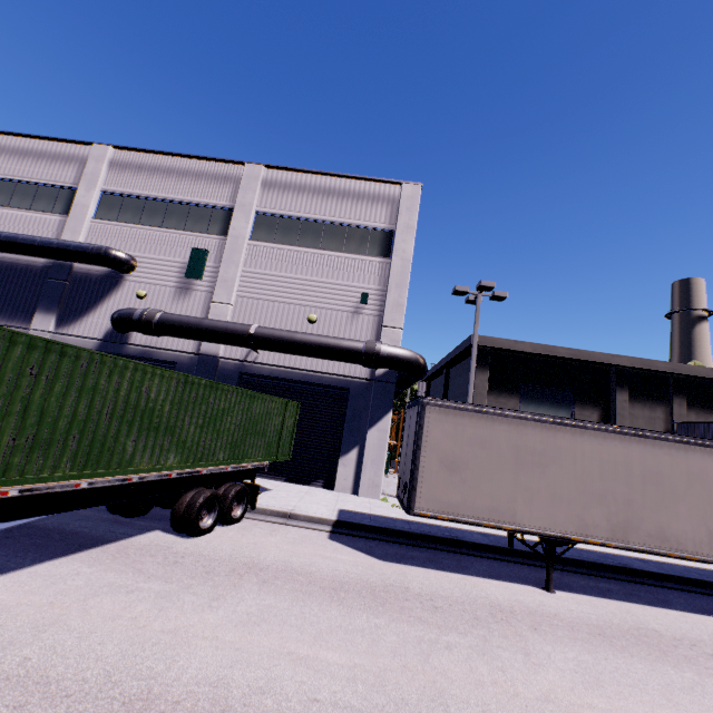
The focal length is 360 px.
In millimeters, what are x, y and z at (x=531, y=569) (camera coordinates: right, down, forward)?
(4772, 5802, 9695)

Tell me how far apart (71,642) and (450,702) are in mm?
4637

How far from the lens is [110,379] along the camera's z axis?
633 centimetres

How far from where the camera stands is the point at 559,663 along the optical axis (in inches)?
215

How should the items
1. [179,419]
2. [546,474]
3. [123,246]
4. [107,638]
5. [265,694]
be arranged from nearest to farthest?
1. [265,694]
2. [107,638]
3. [179,419]
4. [546,474]
5. [123,246]

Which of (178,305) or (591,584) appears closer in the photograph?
(591,584)

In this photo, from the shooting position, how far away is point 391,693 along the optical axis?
4289 millimetres

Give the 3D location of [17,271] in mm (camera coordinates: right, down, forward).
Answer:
(-16385, -4116, 17219)

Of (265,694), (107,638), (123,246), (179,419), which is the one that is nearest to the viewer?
(265,694)

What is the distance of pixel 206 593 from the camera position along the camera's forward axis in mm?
5918

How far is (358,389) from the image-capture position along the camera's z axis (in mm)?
15938

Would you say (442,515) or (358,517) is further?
(358,517)

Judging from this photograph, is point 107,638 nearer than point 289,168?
Yes

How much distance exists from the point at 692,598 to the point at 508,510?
591cm

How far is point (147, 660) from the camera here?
4.22 meters

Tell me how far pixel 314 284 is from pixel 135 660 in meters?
14.5

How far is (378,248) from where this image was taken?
17391 mm

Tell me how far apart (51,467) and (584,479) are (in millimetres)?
10732

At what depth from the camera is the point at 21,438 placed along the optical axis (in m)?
5.12

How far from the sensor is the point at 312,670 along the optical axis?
4480 millimetres

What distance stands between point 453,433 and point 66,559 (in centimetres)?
814

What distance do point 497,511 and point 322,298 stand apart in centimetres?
1163

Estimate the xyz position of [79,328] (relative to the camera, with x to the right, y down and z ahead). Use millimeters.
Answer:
(-12910, -1325, 16625)
